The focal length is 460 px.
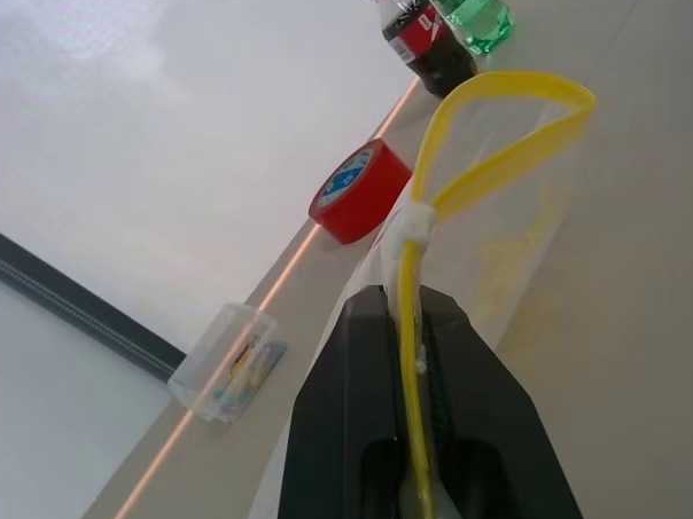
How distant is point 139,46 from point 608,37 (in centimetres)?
64.2

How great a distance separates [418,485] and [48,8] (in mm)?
814

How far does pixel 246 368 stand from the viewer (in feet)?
1.256

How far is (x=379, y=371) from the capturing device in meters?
0.065

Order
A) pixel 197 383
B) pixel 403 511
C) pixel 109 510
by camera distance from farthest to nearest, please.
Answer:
pixel 109 510 > pixel 197 383 > pixel 403 511

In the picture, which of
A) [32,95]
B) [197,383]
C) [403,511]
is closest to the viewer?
[403,511]

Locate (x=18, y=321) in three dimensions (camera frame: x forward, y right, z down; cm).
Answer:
(69.0, -50.6, 9.6)

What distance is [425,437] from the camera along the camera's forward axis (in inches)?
2.47

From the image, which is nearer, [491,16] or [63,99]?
[491,16]

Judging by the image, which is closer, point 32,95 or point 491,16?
point 491,16

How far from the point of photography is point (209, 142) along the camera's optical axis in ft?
2.462

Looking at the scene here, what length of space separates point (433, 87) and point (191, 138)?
425 millimetres

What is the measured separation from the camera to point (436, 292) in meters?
0.080

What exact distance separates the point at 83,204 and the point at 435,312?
0.772m

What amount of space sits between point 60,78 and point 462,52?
575mm

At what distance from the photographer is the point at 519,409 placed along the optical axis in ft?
0.203

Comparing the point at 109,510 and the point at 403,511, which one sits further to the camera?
the point at 109,510

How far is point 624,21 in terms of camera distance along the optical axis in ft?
1.039

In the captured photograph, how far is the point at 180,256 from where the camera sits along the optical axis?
0.783 meters

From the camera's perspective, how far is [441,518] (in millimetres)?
61

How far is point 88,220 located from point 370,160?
1.694 ft

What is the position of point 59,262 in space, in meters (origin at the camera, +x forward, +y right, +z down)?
(0.716, -0.459, 0.006)

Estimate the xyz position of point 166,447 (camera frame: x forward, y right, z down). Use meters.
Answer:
(0.474, -0.191, 0.200)
